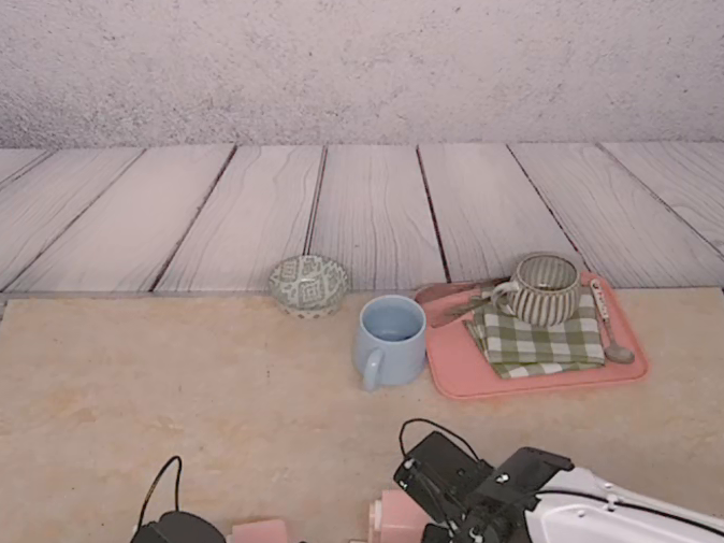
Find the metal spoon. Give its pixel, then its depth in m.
(618, 356), 1.144 m
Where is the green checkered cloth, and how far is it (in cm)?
(512, 348), 114.7 cm
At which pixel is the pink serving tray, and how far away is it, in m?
(455, 368), 1.140 m
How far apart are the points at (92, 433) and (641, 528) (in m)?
0.744
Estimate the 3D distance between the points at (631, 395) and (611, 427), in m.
0.068
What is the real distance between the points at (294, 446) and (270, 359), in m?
0.147
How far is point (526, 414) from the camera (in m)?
1.105
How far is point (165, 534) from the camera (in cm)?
59.5
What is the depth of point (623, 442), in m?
1.059
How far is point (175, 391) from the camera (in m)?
1.122
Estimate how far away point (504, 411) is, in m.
1.098
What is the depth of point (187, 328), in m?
1.210
